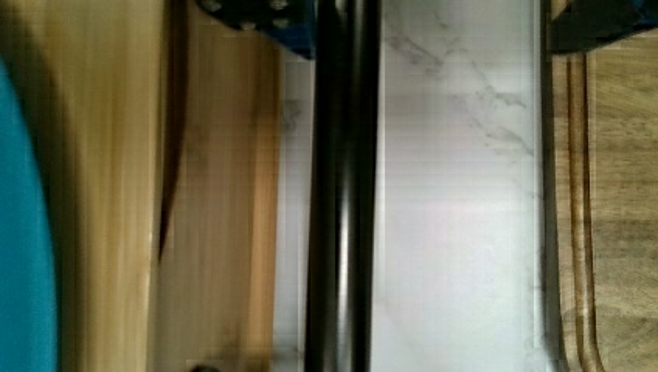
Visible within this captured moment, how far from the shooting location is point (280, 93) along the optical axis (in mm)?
238

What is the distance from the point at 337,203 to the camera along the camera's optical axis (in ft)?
0.484

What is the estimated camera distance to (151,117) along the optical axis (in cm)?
11.4

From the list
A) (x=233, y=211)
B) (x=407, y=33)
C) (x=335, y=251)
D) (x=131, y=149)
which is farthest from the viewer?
(x=407, y=33)

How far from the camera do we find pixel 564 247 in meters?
0.209

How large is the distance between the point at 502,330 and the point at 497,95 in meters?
0.112

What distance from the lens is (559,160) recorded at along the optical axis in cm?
21.3

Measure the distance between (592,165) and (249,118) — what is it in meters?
0.151

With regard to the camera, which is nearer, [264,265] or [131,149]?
[131,149]

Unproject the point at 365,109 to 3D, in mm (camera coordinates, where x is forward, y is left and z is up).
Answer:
(151, -9, 23)

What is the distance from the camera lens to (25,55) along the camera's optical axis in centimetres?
11.5

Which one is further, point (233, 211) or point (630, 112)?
point (630, 112)

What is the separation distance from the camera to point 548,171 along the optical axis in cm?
22.0

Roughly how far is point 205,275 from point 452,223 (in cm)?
12.4

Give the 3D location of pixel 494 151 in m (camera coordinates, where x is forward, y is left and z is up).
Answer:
(0.230, -0.076, 0.014)

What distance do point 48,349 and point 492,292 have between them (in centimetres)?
18.9

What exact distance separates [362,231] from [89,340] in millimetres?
78

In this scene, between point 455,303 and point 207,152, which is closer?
point 207,152

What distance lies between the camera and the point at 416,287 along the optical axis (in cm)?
23.2

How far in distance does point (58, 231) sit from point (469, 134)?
7.09 inches

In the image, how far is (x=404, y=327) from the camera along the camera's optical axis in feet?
0.760

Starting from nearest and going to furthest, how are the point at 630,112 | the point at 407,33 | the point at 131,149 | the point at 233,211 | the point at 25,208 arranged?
the point at 25,208 → the point at 131,149 → the point at 233,211 → the point at 630,112 → the point at 407,33

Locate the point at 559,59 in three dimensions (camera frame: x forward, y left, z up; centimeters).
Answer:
(21.6, -10.0, 5.5)
